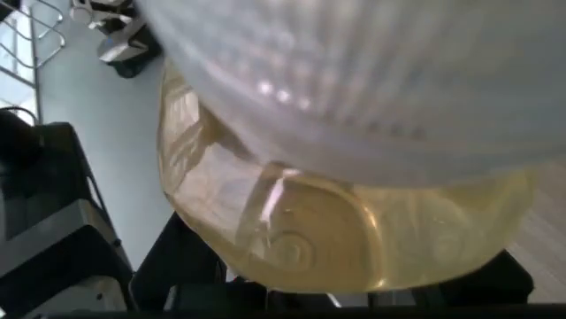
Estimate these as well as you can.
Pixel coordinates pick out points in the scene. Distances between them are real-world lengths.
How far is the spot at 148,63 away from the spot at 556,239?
Approximately 2.14 meters

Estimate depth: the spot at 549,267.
Approximately 0.27 meters

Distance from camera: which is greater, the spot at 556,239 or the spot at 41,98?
The spot at 41,98

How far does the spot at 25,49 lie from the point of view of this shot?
Approximately 2.55 meters

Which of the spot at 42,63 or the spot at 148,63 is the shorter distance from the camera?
The spot at 148,63

